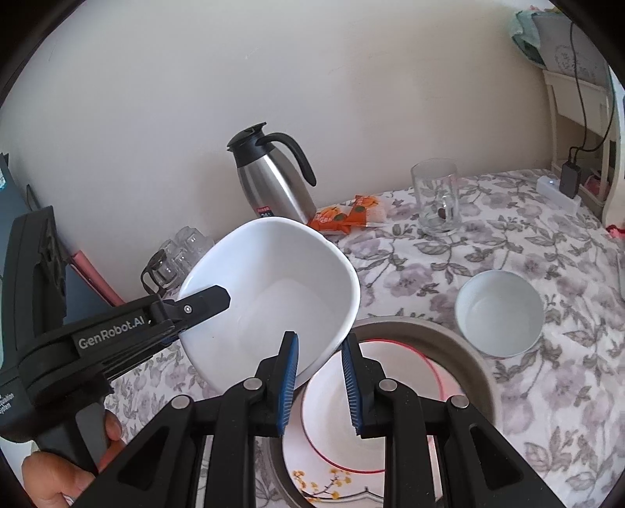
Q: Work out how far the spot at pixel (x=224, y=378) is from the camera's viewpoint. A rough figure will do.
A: 13cm
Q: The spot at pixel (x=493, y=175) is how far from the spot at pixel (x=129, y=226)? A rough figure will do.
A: 129cm
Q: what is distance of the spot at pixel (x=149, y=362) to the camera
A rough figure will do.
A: 47cm
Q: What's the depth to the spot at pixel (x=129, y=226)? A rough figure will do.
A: 78cm
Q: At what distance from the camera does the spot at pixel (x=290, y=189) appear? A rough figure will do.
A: 47cm
